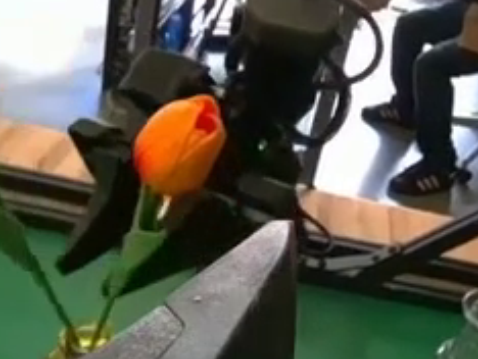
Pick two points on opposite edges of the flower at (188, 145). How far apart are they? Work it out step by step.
Physical span ≈ 3.7 cm
Endpoints: (136, 158), (223, 137)
Span in the image = √((223 - 136)² + (158 - 137)²) = 89 px
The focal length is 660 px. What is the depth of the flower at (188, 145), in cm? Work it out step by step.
Depth = focal length · physical span / span in the image = 660 · 3.7 / 89 = 27.4 cm
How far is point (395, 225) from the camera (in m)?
0.805
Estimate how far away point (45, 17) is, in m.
3.246
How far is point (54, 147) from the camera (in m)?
0.782
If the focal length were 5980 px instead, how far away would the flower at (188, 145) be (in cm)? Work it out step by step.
Depth = focal length · physical span / span in the image = 5980 · 3.7 / 89 = 248.6 cm
